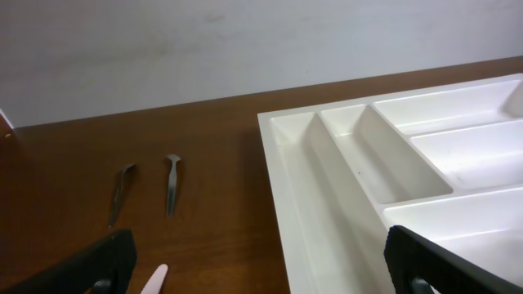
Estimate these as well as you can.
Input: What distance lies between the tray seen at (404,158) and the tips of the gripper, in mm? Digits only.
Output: 301
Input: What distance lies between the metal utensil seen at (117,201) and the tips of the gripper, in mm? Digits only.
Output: 333
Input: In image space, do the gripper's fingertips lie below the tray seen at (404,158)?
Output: yes
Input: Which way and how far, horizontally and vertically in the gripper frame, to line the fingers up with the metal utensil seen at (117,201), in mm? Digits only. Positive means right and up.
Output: [-199, -152]
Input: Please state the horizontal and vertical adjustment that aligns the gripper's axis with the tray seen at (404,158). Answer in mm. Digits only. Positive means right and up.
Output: [180, -88]
